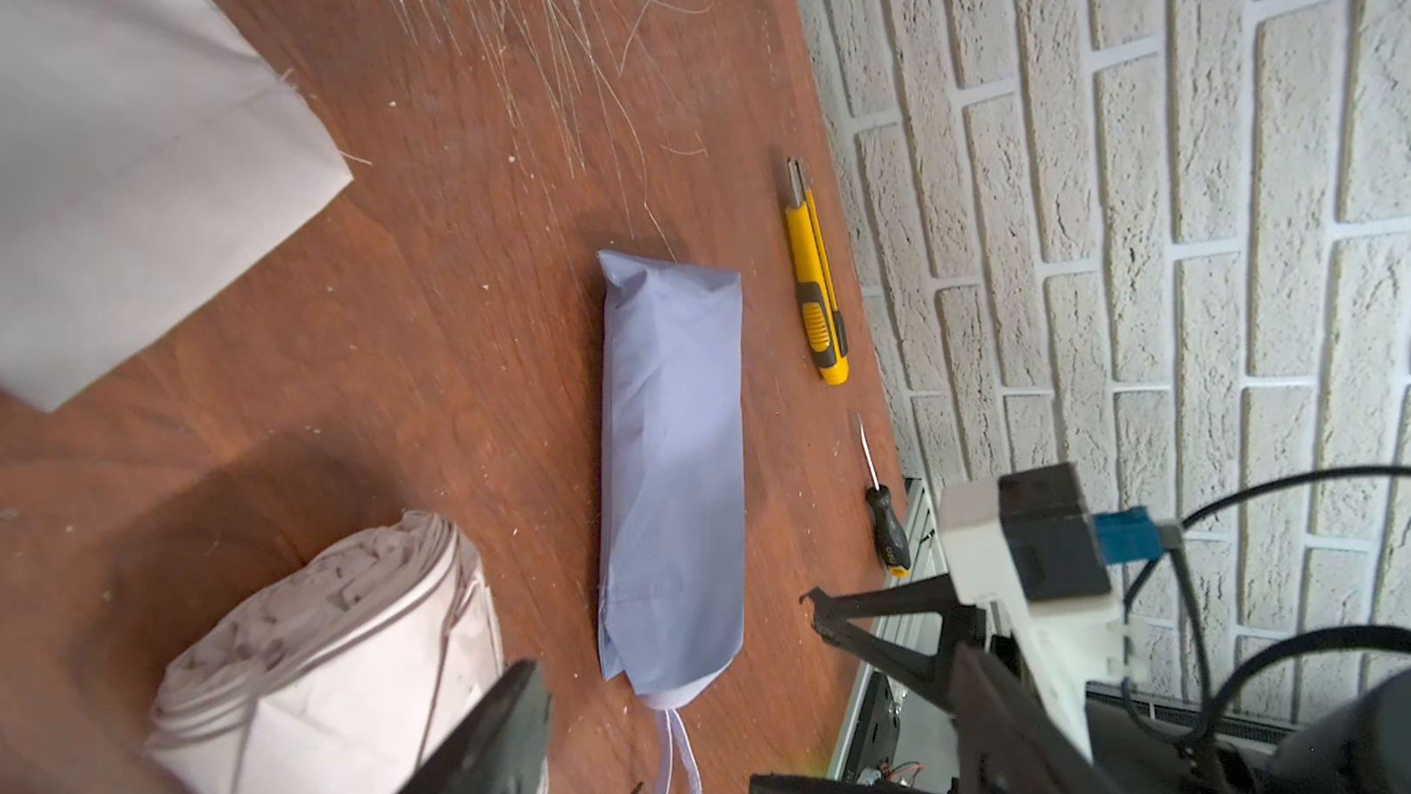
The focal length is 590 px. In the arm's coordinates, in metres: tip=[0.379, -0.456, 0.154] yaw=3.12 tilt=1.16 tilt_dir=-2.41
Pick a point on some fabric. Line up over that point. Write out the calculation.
Fabric: at (304, 708)
Going straight down, the gripper lands at: (438, 612)
Error right in the image ≈ -0.025 m
Error up in the image ≈ -0.014 m
Image right, in the arm's axes = (cos(yaw), sin(yaw)) = (cos(3.12), sin(3.12)) = (-1.000, 0.022)
Image up, in the arm's axes = (-sin(yaw), cos(yaw)) = (-0.022, -1.000)
Move = error right · image right + error up · image up = -0.025 · (-1.000, 0.022) + (-0.014) · (-0.022, -1.000) = (0.025, 0.013) m
New position = tip + move = (0.379, -0.456) + (0.025, 0.013) = (0.404, -0.443) m
Length of the move = √(0.025² + 0.013²) = 0.028 m
Lined up already (within 0.02 m)? 0.028 ≥ 0.02, so no
